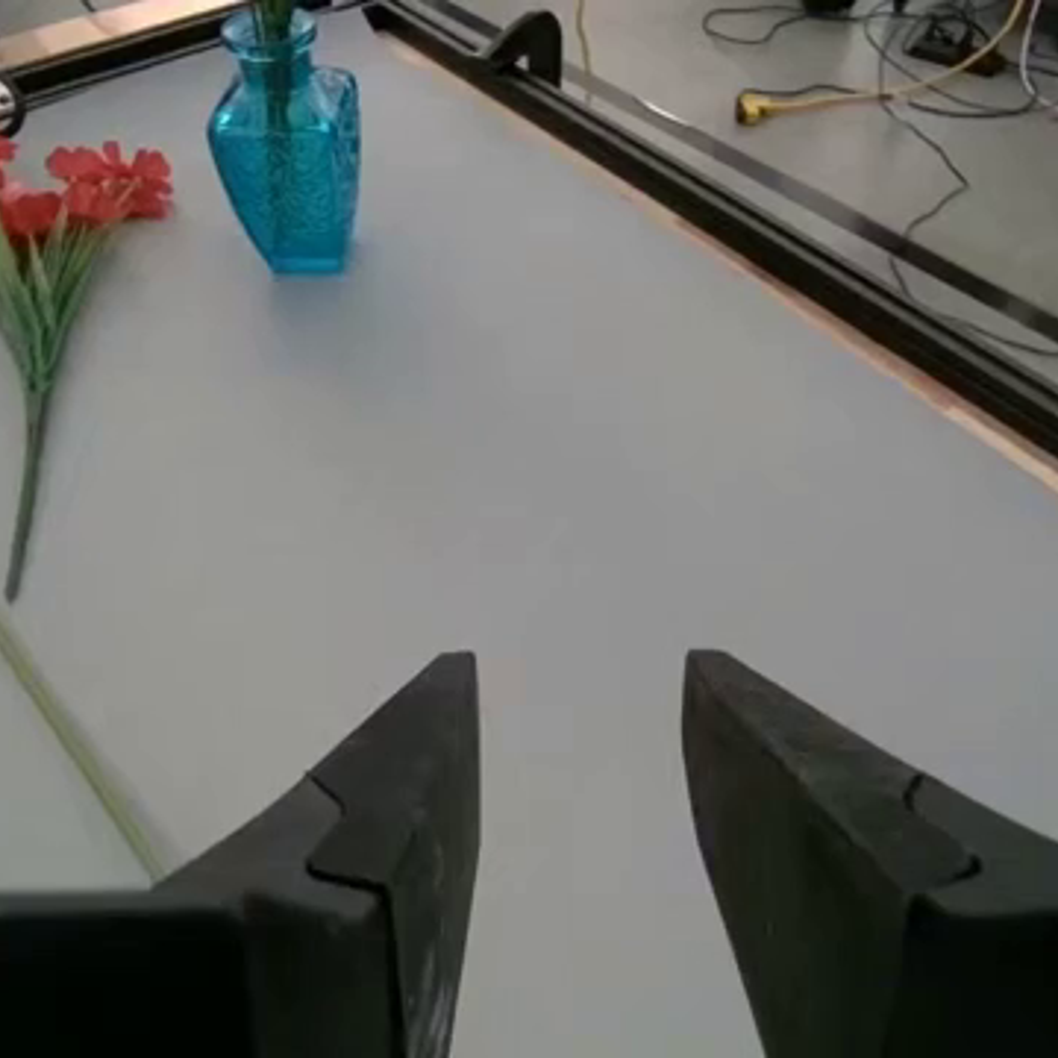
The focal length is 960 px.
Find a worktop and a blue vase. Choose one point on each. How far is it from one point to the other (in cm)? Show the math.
Worktop: pixel (509, 442), depth ≈ 45.6 cm
Blue vase: pixel (283, 163), depth ≈ 49.0 cm
Offset in the image plane ≈ 18.8 cm
Depth offset = 49.0 - 45.6 = 3.4 cm
Straight-line distance = sqrt(offset in the image plane^2 + depth offset^2) = sqrt(18.8^2 + 3.4^2) = 19.1 cm
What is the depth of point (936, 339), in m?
0.482
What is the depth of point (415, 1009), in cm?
7.0
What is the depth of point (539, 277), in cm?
54.3
